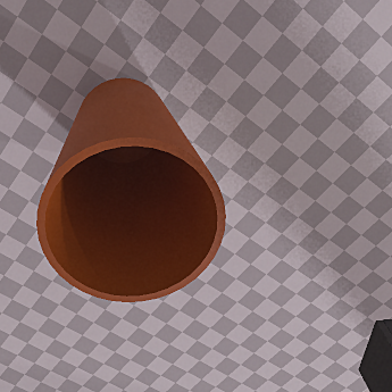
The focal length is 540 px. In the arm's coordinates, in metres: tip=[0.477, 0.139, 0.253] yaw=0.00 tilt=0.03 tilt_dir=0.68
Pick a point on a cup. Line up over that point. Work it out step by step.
Cup: at (129, 199)
Going straight down, the gripper lands at: (129, 114)
Gap right in the image ≈ -0.001 m
Gap up in the image ≈ -0.030 m
Image right, in the arm's axes = (cos(yaw), sin(yaw)) = (cos(0.00), sin(0.00)) = (1.000, 0.000)
Image up, in the arm's axes = (-sin(yaw), cos(yaw)) = (0.000, 1.000)
Move = gap right · image right + gap up · image up = -0.001 · (1.000, 0.000) + (-0.030) · (0.000, 1.000) = (-0.001, -0.030) m
Target = tip + move = (0.477, 0.139) + (-0.001, -0.030) = (0.476, 0.109) m
Length of the move = √((-0.001)² + (-0.030)²) = 0.030 m
Already lined up (within 0.02 m)? 0.030 ≥ 0.02, so no
